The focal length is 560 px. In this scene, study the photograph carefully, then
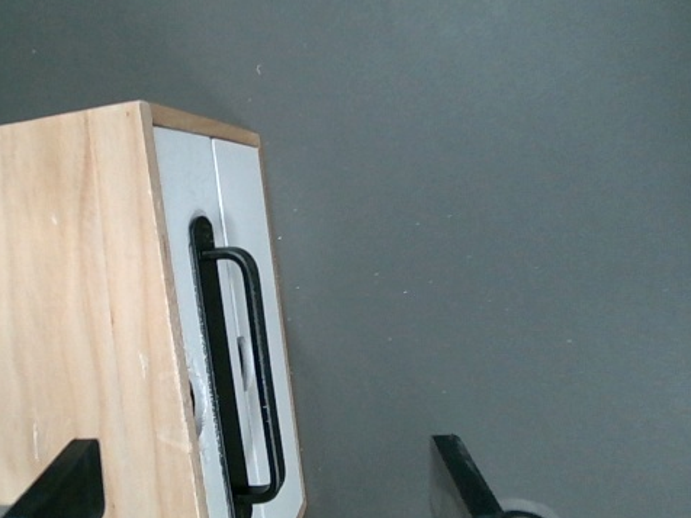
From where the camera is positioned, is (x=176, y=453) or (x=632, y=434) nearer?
(x=176, y=453)

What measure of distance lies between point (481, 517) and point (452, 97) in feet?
1.302

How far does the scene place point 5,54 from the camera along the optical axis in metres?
0.517

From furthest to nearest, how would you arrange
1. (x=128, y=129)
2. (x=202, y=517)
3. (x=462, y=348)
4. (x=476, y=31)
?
(x=462, y=348) → (x=476, y=31) → (x=202, y=517) → (x=128, y=129)

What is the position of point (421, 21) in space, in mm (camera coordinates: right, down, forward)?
(61, -192, 459)

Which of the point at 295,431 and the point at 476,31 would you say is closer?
the point at 476,31

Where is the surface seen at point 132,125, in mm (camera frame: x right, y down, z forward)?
(-110, -69, 284)

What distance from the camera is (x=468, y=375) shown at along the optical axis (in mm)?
489

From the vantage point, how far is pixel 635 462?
0.477 m

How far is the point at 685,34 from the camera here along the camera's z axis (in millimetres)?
434

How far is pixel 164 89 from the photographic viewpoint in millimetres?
498

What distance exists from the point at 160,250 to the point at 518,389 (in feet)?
1.086

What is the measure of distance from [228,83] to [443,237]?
0.753ft

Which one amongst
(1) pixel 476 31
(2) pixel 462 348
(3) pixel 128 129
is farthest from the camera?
(2) pixel 462 348

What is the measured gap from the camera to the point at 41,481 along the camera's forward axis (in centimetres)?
12.1

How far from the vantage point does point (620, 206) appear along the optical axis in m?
0.455

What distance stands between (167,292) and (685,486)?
1.456 ft

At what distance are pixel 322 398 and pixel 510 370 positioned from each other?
0.165 meters

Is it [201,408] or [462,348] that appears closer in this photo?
[201,408]

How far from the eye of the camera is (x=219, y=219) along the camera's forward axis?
38.0cm

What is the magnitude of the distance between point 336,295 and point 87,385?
0.784 feet

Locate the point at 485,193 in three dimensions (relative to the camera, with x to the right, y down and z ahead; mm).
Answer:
(113, -53, 468)

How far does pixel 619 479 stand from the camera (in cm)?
48.1
